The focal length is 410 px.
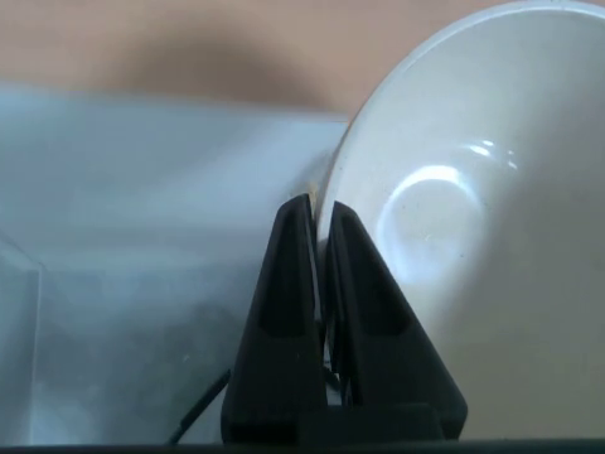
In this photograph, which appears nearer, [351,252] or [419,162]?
[351,252]

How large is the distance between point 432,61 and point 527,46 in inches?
1.30

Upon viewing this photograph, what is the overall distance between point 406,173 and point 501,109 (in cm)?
4.1

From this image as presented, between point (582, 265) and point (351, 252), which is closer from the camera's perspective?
point (351, 252)

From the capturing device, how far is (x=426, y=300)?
17.2 cm

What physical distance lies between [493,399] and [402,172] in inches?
3.66

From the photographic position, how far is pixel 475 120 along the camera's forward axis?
157mm

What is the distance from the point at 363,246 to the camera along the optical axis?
99mm

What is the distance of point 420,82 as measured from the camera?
0.430 feet

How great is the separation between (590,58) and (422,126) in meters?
0.05

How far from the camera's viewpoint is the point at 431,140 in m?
0.16

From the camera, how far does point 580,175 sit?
16.5cm

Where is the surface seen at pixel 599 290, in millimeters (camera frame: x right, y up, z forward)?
(117, -25, 165)

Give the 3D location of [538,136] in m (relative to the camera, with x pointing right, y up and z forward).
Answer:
(0.092, 0.035, 0.162)

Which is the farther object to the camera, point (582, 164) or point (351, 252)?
point (582, 164)

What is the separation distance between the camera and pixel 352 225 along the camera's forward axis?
104 mm

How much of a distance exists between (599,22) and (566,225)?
0.08m

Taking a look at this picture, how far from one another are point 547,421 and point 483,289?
53 millimetres

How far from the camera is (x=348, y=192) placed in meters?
0.14

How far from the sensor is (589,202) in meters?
0.17

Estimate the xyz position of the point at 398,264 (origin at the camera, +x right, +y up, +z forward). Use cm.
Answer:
(3.9, -1.5, 16.8)
